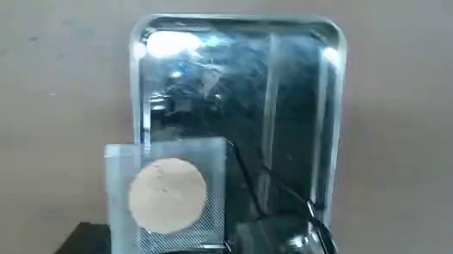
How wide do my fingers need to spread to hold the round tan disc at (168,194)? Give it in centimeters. 8.1 centimeters
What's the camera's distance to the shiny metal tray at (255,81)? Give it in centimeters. 34.3 centimeters
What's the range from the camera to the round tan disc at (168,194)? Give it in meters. 0.346 meters
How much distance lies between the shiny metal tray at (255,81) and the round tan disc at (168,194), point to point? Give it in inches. 5.8 inches
